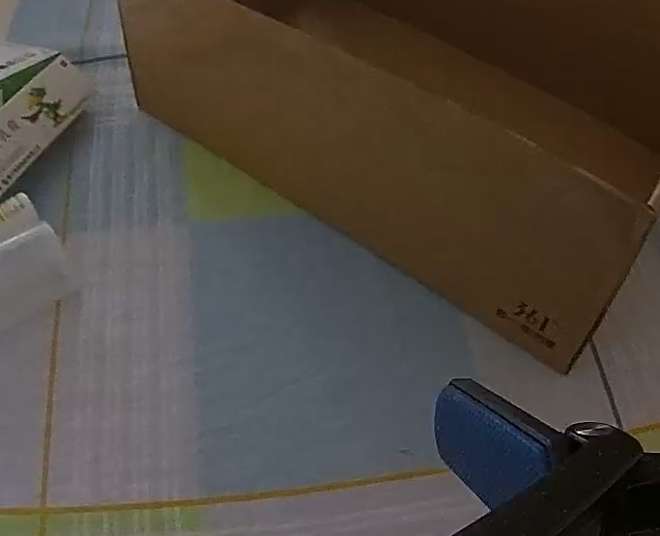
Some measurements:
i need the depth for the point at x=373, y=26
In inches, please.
The camera is separated from the point at x=373, y=26 by 21.7in.
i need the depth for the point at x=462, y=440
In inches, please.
The camera is separated from the point at x=462, y=440 by 4.9in.
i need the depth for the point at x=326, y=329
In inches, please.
The camera is separated from the point at x=326, y=329 by 15.1in.
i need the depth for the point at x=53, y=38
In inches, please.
The camera is separated from the point at x=53, y=38 by 20.8in.
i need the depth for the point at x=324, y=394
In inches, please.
The camera is separated from the point at x=324, y=394 by 14.2in.
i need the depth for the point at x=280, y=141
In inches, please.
The camera is separated from the point at x=280, y=141 by 15.8in.
